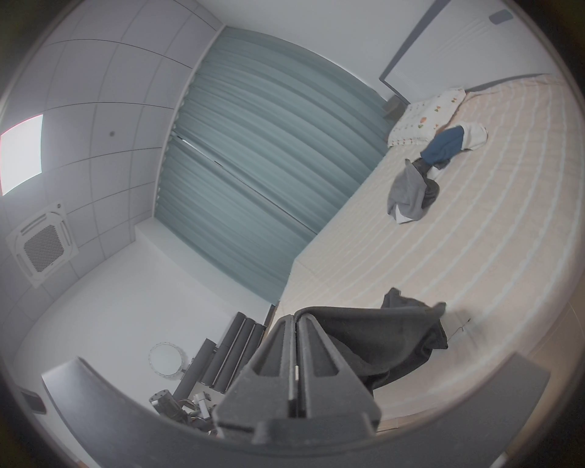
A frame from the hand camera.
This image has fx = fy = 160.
### Could you estimate how far pixel (175,243) is from the camera, in meters?
Pixel (175,243) sits about 2.43 meters away.

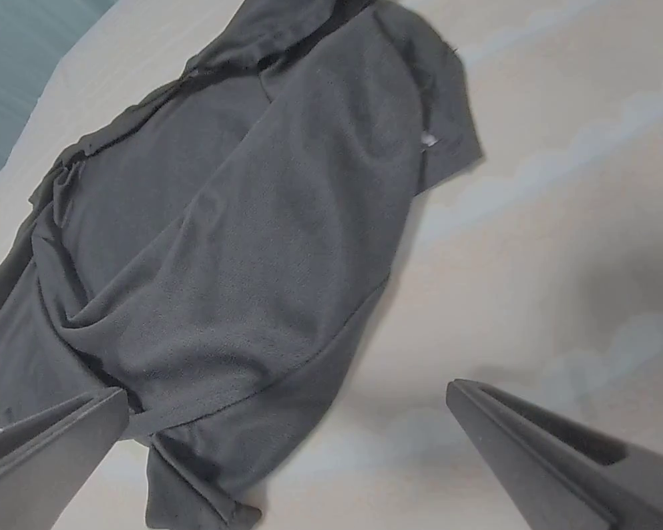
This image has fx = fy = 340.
### Could you estimate how far pixel (39,54) is from the camera, in meters?
Pixel (39,54) sits about 1.09 meters away.

